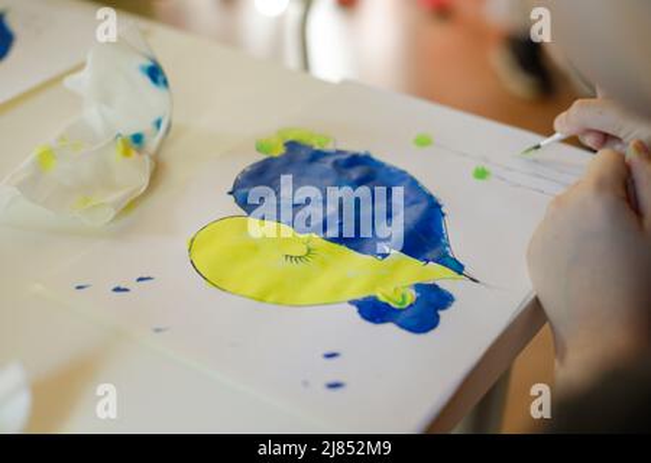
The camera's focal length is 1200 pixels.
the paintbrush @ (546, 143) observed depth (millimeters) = 735
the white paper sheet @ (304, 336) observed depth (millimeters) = 595
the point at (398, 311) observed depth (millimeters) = 608
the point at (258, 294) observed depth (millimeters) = 620
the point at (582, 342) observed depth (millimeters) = 597
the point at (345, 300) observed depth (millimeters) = 617
